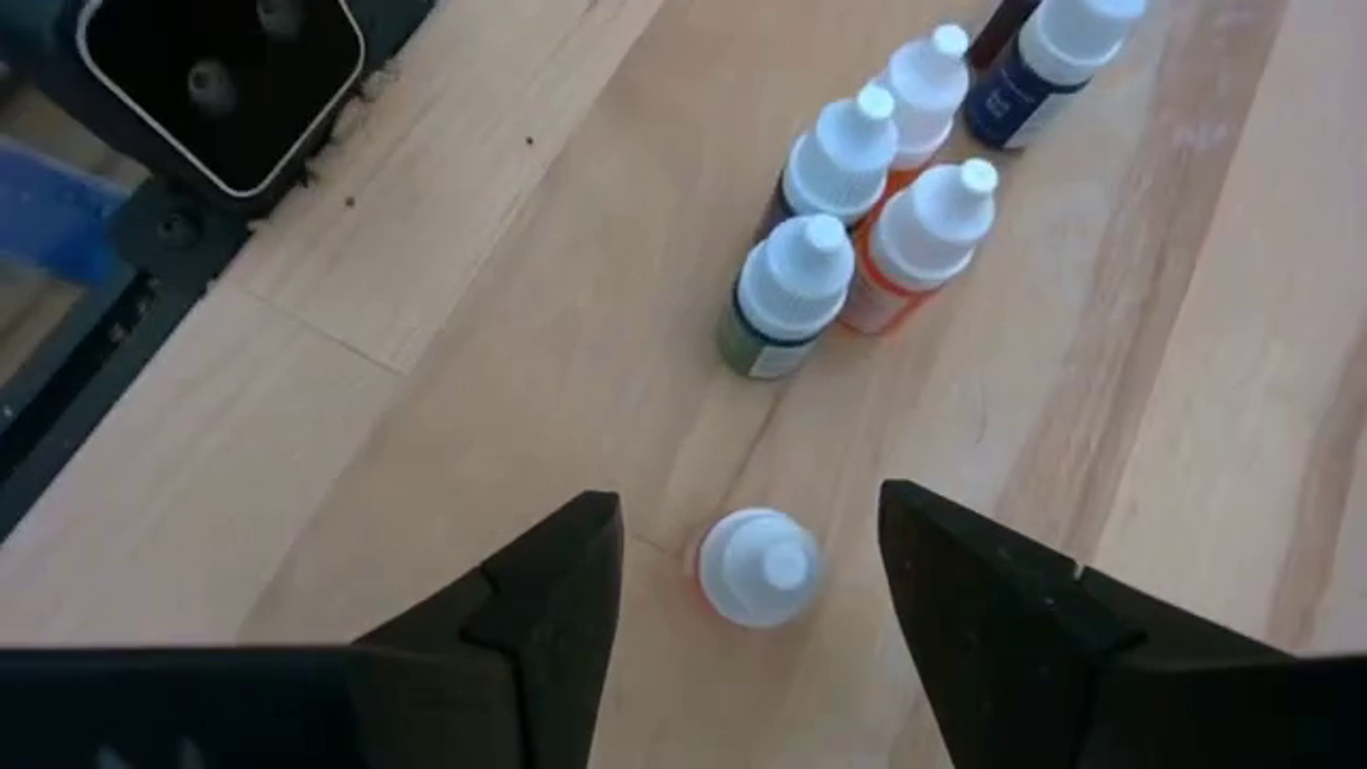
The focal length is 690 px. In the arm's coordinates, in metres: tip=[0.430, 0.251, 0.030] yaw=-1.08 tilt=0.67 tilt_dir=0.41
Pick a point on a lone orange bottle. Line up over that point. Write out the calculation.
Lone orange bottle: at (752, 567)
Spot straight below the gripper: (752, 505)
Gap right in the picture ≈ -0.003 m
Gap up in the picture ≈ -0.010 m
Picture right, in the arm's axes = (cos(yaw), sin(yaw)) = (cos(-1.08), sin(-1.08)) = (0.471, -0.882)
Picture up, in the arm's axes = (-sin(yaw), cos(yaw)) = (0.882, 0.471)
Move = gap right * picture right + gap up * picture up = -0.003 * (0.471, -0.882) + (-0.010) * (0.882, 0.471) = (-0.010, -0.002) m
Target = tip + move = (0.430, 0.251) + (-0.010, -0.002) = (0.420, 0.249) m
Length of the move = sqrt((-0.010)^2 + (-0.002)^2) = 0.010 m
Lined up before the move (within 0.02 m)? 0.010 < 0.02, so yes
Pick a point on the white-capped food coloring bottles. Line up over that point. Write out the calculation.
White-capped food coloring bottles: at (842, 236)
Spot straight below the gripper: (752, 505)
Gap right in the picture ≈ 0.011 m
Gap up in the picture ≈ 0.037 m
Picture right, in the arm's axes = (cos(yaw), sin(yaw)) = (cos(-1.08), sin(-1.08)) = (0.471, -0.882)
Picture up, in the arm's axes = (-sin(yaw), cos(yaw)) = (0.882, 0.471)
Move = gap right * picture right + gap up * picture up = 0.011 * (0.471, -0.882) + 0.037 * (0.882, 0.471) = (0.038, 0.008) m
Target = tip + move = (0.430, 0.251) + (0.038, 0.008) = (0.468, 0.259) m
Length of the move = sqrt(0.038^2 + 0.008^2) = 0.039 m
Lined up before the move (within 0.02 m)? 0.039 >= 0.02, so no
